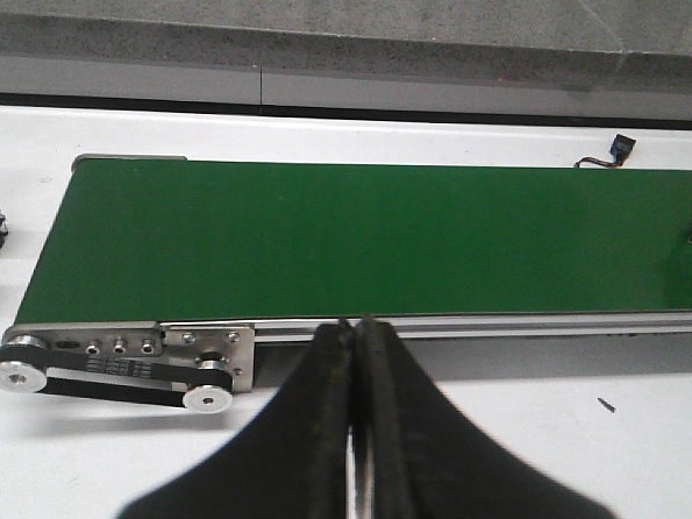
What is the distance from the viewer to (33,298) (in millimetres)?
327

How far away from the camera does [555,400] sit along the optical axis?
0.396 m

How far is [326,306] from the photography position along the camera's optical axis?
0.343 meters

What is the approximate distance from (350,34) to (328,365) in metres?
0.504

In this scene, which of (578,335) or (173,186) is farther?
(173,186)

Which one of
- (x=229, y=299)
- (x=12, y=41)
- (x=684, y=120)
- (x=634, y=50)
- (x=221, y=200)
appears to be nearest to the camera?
(x=229, y=299)

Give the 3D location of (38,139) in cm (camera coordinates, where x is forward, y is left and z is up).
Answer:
(53.4, 28.6, 11.2)

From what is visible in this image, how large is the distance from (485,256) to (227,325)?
17.6 cm

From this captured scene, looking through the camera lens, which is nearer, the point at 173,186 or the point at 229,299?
the point at 229,299

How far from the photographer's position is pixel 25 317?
12.48 inches

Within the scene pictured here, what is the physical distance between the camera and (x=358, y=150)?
0.576 metres

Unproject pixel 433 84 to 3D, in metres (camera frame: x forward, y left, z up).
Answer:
(0.603, -0.094, 0.188)

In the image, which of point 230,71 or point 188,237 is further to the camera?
point 230,71

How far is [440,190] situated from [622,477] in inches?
8.78

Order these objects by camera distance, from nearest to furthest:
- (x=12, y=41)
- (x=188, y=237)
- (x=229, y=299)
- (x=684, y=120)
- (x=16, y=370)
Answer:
(x=16, y=370) → (x=229, y=299) → (x=188, y=237) → (x=12, y=41) → (x=684, y=120)

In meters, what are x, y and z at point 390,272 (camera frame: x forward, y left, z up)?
(0.367, -0.028, -0.009)

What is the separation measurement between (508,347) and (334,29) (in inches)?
13.36

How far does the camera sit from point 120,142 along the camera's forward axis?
544 mm

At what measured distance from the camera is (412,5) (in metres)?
0.608

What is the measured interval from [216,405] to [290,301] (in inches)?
2.85

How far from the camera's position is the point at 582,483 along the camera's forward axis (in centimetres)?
35.6

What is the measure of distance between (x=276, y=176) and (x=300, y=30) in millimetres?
194

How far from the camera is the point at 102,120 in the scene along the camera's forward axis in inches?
22.24
